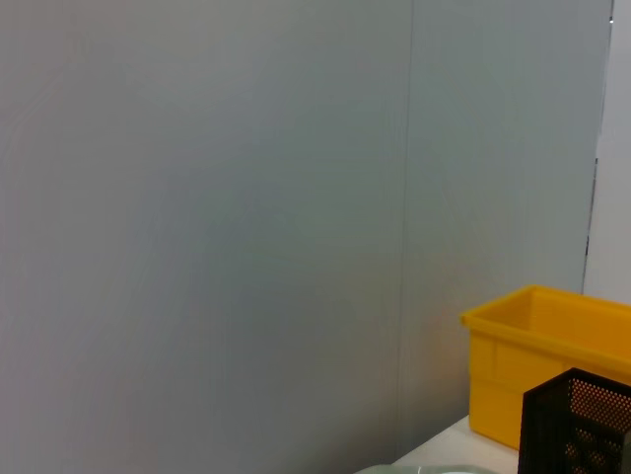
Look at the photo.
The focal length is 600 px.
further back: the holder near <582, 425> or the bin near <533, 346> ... bin
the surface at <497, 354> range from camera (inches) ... 21.0
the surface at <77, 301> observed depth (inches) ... 14.4
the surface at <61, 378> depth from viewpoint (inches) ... 14.5
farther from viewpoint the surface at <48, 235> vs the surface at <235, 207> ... surface at <235, 207>
